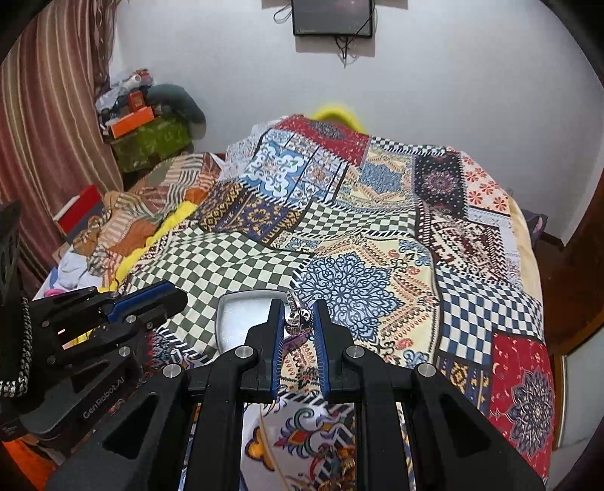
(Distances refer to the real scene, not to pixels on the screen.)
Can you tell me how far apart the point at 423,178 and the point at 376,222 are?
305 millimetres

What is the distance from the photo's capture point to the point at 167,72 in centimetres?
110.8

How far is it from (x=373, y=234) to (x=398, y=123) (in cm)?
107.6

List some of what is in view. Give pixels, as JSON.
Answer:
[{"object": "silver ring", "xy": [295, 316]}]

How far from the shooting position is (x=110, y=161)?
1.180 meters

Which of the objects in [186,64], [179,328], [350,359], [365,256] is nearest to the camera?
[350,359]

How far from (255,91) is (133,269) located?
1.265 metres

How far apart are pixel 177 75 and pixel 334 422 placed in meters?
1.858

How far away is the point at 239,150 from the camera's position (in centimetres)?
52.6

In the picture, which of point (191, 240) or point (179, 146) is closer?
point (191, 240)

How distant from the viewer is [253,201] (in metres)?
0.445

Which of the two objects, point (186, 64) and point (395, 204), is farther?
point (186, 64)

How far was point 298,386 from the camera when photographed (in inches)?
7.40

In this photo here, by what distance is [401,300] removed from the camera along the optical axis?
0.236 metres

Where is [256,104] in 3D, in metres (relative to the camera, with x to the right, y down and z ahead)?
(-0.232, -0.880, 1.208)

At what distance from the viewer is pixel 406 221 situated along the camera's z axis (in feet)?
1.103

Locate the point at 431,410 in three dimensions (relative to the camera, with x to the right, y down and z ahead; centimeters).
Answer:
(4.0, 4.6, 4.7)

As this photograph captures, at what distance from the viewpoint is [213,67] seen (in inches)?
41.68
